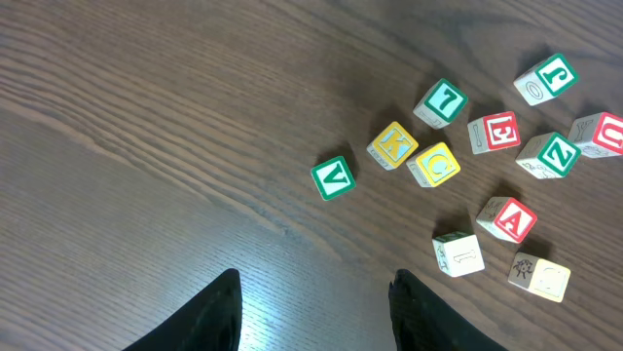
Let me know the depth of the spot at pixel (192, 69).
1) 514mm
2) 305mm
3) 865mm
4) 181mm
2
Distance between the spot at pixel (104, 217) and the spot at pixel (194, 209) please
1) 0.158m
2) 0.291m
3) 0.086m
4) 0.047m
3
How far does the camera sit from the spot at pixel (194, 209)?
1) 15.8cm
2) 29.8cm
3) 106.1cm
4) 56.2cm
2
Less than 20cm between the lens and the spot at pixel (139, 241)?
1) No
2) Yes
1
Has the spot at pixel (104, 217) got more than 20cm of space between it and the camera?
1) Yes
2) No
1
